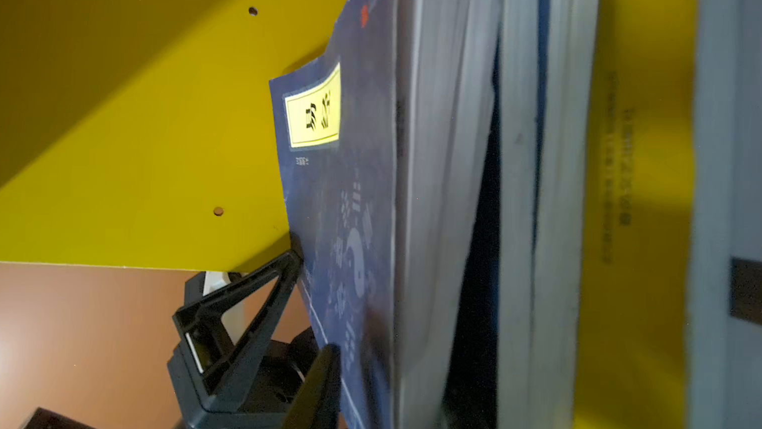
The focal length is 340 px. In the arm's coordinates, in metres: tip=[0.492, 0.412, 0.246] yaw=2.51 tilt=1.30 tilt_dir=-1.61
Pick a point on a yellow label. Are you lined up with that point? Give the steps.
Yellow label: at (314, 105)
Going straight down, the gripper lands at: (377, 359)
Gap right in the picture ≈ -0.025 m
Gap up in the picture ≈ 0.091 m
Picture right, in the arm's axes = (cos(yaw), sin(yaw)) = (cos(2.51), sin(2.51)) = (-0.807, 0.590)
Picture up, in the arm's axes = (-sin(yaw), cos(yaw)) = (-0.590, -0.807)
Move = gap right × picture right + gap up × picture up = -0.025 × (-0.807, 0.590) + 0.091 × (-0.590, -0.807) = (-0.034, -0.088) m
New position = tip + move = (0.492, 0.412) + (-0.034, -0.088) = (0.458, 0.324) m
Distance to move = √((-0.034)² + (-0.088)²) = 0.094 m
Lined up (within 0.02 m)? 0.094 ≥ 0.02, so no
